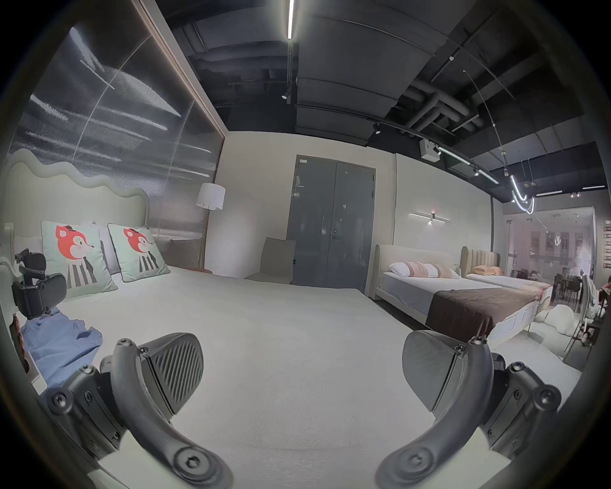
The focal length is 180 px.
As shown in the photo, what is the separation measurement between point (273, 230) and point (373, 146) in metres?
2.476

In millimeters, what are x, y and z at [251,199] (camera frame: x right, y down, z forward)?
(-891, -762, 2821)

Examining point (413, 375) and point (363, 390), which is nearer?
point (413, 375)

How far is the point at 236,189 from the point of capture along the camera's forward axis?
279.6 centimetres

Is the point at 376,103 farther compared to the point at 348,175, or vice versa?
the point at 348,175

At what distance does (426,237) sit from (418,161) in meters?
1.607

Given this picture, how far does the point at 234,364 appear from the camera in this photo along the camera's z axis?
37.3 centimetres

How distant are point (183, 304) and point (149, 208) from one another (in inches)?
55.13

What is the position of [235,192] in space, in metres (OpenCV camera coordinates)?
(-1.171, -0.881, 2.793)

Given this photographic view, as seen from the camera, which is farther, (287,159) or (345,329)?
(287,159)

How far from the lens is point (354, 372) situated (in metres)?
0.392

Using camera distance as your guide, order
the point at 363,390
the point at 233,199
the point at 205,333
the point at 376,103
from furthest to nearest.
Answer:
the point at 233,199, the point at 376,103, the point at 205,333, the point at 363,390

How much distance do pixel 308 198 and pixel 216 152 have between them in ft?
5.979

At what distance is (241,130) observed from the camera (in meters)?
2.796

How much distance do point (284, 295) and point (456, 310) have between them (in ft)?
4.673

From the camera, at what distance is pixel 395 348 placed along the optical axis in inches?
20.12

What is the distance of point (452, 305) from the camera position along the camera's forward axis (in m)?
1.179

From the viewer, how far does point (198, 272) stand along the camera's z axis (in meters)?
1.268

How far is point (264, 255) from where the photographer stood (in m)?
2.048

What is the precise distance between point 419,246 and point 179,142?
420.9cm

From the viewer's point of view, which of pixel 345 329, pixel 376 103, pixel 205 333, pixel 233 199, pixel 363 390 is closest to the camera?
pixel 363 390

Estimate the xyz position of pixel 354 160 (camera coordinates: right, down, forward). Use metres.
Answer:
(0.881, -1.530, 2.969)

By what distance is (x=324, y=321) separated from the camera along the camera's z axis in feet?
2.404
